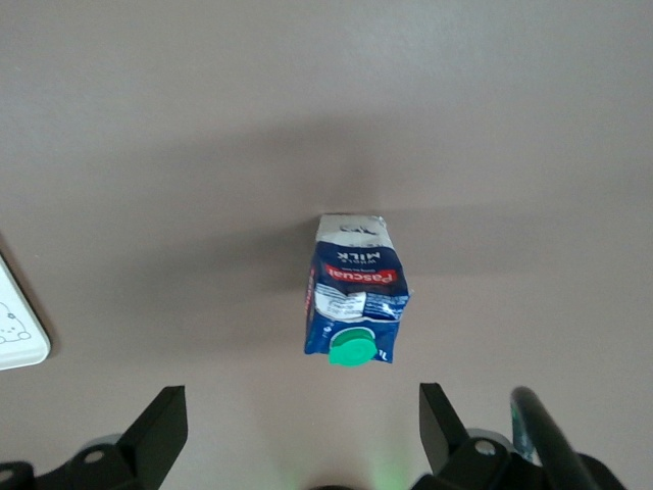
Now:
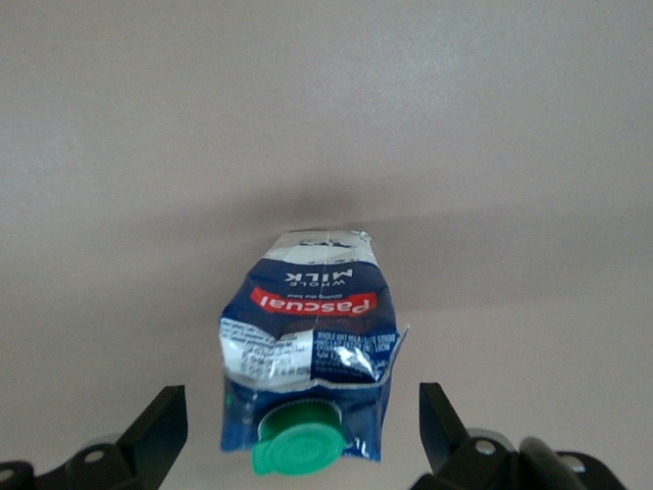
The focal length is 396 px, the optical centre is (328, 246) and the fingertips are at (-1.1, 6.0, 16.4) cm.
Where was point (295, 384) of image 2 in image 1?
[354, 318]
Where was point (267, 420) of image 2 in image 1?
[338, 336]
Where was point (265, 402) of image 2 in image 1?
[338, 327]
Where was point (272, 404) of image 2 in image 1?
[341, 328]
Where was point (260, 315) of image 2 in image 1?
[332, 281]
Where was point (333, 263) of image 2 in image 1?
[366, 247]
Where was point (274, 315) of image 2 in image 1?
[339, 281]
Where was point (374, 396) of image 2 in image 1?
[394, 327]
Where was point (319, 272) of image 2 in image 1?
[358, 252]
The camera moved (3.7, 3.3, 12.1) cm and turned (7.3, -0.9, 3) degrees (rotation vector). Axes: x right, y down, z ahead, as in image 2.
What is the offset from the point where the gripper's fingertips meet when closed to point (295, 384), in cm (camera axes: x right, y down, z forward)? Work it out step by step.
Match in image 1: (354, 318)
Lens distortion: small
With the camera's turn undone = (354, 318) rotated by (-7.3, 0.9, -3) degrees = (366, 370)
Shift in x = 366 − 295 = 71 px
Pixels from centre = 366 − 328 = 38 px
Depth = (focal length × move right − pixels from centre × move ahead) / shift = (396 × 3.7 − 38 × 12.1) / 71 = (1465.2 − 459.8) / 71 = 1005.4 / 71 = 14.2 cm
Right of the camera = (x − centre x) × depth / focal length = (295 − 328) × 14.2 / 396 = -1.2 cm
Down from the camera = (y − centre y) × depth / focal length = (384 − 246) × 14.2 / 396 = 4.9 cm
Offset = (right, down, depth) − fingertips = (-1.2, 4.9, 14.2) − (-1.1, 6.0, 16.4) = (-0.1, -1.1, -2.2) cm
Would closing now pinch that exact spot? maybe
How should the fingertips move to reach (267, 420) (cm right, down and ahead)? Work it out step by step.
Match in image 1: (338, 336)
Lens distortion: small
With the camera's turn undone = (338, 336) rotated by (-7.3, 0.9, -3) degrees = (351, 390)
Shift in x = 351 − 267 = 84 px
Pixels from centre = 351 − 328 = 23 px
Depth = (focal length × move right − pixels from centre × move ahead) / shift = (396 × 3.7 − 23 × 12.1) / 84 = (1465.2 − 278.3) / 84 = 1186.9 / 84 = 14.1 cm
Right of the camera = (x − centre x) × depth / focal length = (267 − 328) × 14.1 / 396 = -2.2 cm
Down from the camera = (y − centre y) × depth / focal length = (420 − 246) × 14.1 / 396 = 6.2 cm
Offset = (right, down, depth) − fingertips = (-2.2, 6.2, 14.1) − (-1.1, 6.0, 16.4) = (-1.1, 0.2, -2.3) cm
Would closing now pinch that exact spot? yes
